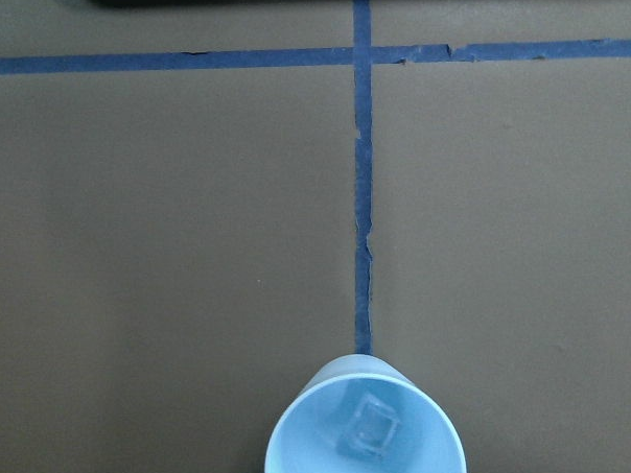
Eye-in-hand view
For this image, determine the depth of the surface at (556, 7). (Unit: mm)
266 mm.

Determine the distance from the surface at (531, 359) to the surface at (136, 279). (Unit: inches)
8.8 in.

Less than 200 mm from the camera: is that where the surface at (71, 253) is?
No.

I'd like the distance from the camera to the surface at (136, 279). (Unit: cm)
27.6 cm.

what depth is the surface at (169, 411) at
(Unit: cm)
27.3 cm.

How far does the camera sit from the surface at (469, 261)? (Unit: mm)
266 mm.

